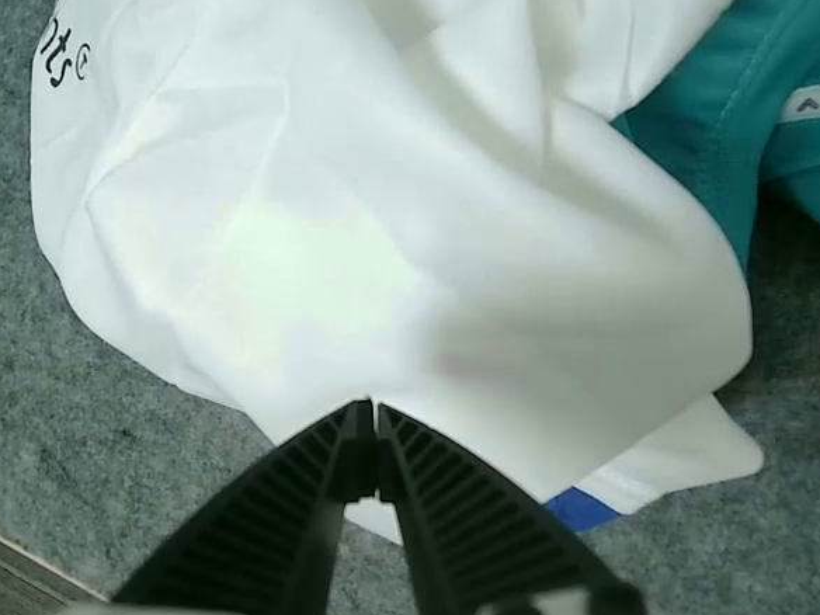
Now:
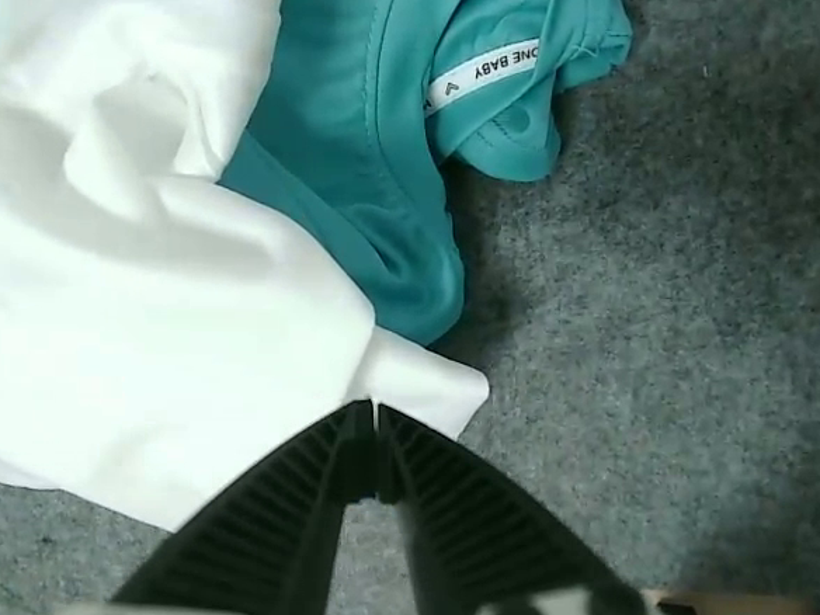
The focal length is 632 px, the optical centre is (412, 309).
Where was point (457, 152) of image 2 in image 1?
[782, 179]
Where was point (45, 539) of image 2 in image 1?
[125, 432]
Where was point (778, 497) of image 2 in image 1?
out of view
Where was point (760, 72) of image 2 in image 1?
out of view
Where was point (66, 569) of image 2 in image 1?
[137, 471]
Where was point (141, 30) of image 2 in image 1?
out of view
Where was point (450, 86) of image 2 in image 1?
[808, 102]
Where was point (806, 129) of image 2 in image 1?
out of view
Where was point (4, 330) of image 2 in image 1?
[282, 214]
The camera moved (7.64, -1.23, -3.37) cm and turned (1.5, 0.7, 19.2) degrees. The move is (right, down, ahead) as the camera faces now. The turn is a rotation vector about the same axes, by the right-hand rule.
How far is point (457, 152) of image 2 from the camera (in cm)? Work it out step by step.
In image 1: (782, 179)
Lens distortion: small
With the camera's turn undone = (782, 179) rotated by (-1.5, -0.7, -19.2) degrees = (710, 85)
Disparity in x = 710 − 457 = 253 px
Pixels from centre = 710 − 412 = 298 px
Depth = (focal length × move right − pixels from centre × move ahead) ÷ disparity = (632 × 7.64 − 298 × (-3.37)) ÷ 253 = (4828.48 − (-1004.26)) ÷ 253 = 5832.74 ÷ 253 = 23.1 cm
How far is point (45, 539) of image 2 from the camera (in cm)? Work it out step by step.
In image 1: (125, 432)
Lens distortion: small
With the camera's turn undone = (125, 432) rotated by (-1.5, -0.7, -19.2) degrees = (174, 540)
Disparity in x = 174 − 45 = 129 px
Pixels from centre = 174 − 412 = -238 px
Depth = (focal length × move right − pixels from centre × move ahead) ÷ disparity = (632 × 7.64 − (-238) × (-3.37)) ÷ 129 = (4828.48 − 802.06) ÷ 129 = 4026.42 ÷ 129 = 31.2 cm
